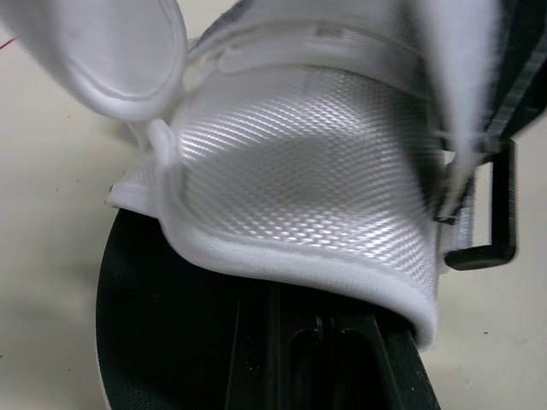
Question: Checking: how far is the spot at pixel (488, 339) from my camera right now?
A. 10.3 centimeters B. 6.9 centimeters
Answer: A. 10.3 centimeters

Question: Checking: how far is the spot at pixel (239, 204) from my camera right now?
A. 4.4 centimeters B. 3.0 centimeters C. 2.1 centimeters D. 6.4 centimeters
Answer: D. 6.4 centimeters

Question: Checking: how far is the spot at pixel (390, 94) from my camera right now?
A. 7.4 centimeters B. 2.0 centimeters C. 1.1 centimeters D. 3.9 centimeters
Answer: A. 7.4 centimeters

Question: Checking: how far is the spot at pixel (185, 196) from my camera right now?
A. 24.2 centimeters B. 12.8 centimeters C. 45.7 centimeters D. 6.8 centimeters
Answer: D. 6.8 centimeters

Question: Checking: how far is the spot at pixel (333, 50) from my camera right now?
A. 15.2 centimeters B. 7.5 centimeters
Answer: B. 7.5 centimeters

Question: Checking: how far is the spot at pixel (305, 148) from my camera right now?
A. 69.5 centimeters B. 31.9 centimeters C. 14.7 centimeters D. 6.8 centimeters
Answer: D. 6.8 centimeters

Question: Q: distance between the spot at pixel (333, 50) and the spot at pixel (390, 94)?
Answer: 1.6 centimeters.

